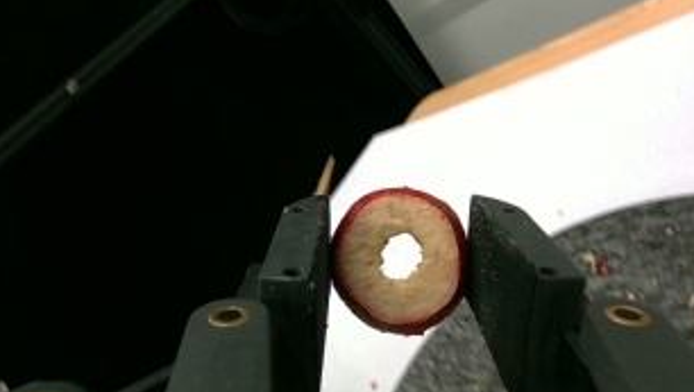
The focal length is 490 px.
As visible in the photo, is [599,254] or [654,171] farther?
[654,171]

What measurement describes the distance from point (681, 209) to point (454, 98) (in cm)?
39.6

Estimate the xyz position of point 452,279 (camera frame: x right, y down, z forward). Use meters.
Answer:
(0.022, 0.018, 0.103)

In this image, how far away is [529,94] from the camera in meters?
0.412

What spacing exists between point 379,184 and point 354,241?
0.410 metres

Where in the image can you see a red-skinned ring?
[402,259]

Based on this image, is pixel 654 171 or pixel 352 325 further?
pixel 352 325

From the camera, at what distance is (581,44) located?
42.5 cm

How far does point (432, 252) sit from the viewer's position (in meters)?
0.104

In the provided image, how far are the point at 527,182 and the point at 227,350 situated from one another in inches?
11.40

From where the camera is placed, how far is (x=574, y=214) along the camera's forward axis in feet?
0.864

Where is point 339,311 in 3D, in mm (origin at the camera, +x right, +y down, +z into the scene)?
(-6, 90, 382)

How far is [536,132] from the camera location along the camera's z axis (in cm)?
35.7

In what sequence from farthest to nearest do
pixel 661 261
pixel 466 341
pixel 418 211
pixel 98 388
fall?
1. pixel 98 388
2. pixel 466 341
3. pixel 661 261
4. pixel 418 211

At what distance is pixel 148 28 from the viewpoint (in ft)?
3.821

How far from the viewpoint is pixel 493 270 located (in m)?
0.089

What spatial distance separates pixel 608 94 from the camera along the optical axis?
12.73 inches

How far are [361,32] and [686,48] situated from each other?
1144 mm
